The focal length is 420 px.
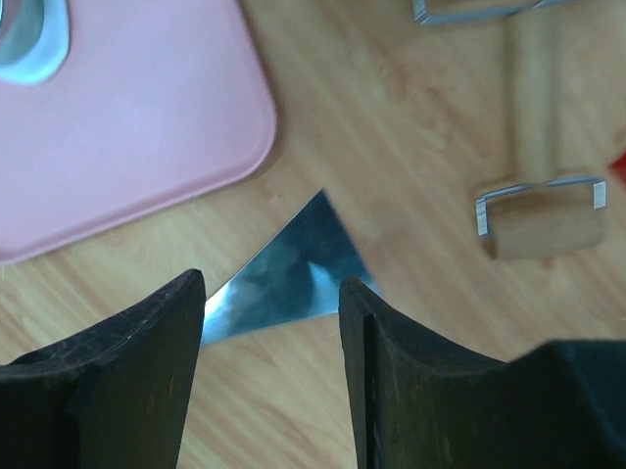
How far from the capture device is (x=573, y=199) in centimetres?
25.4

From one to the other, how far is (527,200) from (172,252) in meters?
0.218

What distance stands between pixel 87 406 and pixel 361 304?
0.072 m

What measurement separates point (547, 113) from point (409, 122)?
7.3 centimetres

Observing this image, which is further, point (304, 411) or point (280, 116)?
point (304, 411)

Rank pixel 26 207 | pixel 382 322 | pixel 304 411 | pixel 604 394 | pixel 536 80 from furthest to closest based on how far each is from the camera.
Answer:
1. pixel 304 411
2. pixel 26 207
3. pixel 536 80
4. pixel 382 322
5. pixel 604 394

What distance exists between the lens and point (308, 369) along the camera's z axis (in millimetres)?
287

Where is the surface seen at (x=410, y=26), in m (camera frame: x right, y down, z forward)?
(0.055, -0.117, 0.239)

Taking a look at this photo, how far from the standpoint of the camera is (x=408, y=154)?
25.6 centimetres

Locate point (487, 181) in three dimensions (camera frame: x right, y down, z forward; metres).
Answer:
(0.105, -0.032, 0.260)

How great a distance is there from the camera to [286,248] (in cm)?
26.7

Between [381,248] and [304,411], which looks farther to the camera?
[304,411]

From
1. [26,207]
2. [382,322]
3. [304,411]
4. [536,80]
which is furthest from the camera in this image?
[304,411]

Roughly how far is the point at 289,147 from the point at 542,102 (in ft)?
0.462

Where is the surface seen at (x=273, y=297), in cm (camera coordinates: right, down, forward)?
(-2.6, 4.1, 27.4)

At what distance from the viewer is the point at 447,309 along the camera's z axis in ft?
0.916

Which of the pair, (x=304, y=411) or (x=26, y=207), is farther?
(x=304, y=411)

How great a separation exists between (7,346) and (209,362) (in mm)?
143

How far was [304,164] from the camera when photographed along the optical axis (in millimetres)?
256

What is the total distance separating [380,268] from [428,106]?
0.102 meters

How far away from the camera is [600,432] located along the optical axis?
0.103 feet

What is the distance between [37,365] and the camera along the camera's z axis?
6.6 centimetres

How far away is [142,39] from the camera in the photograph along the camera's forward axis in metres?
0.236
